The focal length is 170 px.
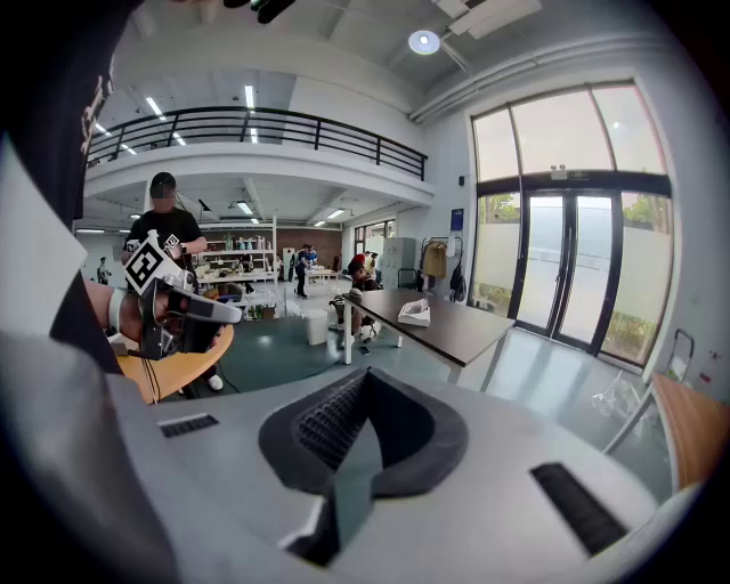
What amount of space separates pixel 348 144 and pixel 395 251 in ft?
9.135

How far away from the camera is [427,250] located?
3.533m

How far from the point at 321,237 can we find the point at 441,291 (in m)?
4.535

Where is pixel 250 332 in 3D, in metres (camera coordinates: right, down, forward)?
(-1.784, 0.712, 2.284)

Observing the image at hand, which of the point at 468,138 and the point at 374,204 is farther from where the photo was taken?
the point at 374,204

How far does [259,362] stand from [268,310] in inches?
56.87

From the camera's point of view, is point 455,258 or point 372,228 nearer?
point 455,258

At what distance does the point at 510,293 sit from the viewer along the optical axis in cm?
268.4

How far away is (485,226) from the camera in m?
3.012

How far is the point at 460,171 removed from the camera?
9.873 ft

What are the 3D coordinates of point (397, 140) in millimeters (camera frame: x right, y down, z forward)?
(707, -3400, 3296)

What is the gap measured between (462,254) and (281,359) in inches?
135.50

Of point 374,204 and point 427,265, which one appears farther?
point 374,204

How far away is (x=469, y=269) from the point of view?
326.7 cm

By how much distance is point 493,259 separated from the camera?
2.946 metres

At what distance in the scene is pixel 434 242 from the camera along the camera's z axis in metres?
3.513

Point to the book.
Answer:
(415, 311)

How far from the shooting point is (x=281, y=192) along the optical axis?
383.4 cm
